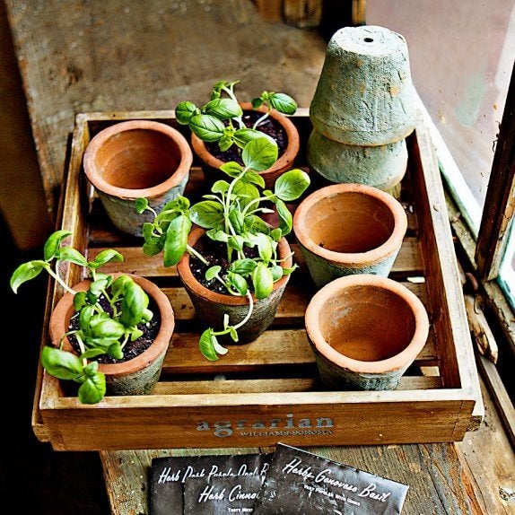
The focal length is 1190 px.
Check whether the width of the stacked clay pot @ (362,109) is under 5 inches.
yep
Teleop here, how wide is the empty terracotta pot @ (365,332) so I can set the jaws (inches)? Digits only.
4.0
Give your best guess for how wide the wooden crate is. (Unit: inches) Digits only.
14.2
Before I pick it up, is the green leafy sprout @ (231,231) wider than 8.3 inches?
nope
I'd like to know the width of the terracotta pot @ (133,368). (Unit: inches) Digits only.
3.9
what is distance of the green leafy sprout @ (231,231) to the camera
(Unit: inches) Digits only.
39.7
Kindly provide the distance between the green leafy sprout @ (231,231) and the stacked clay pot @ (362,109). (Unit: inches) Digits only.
6.5
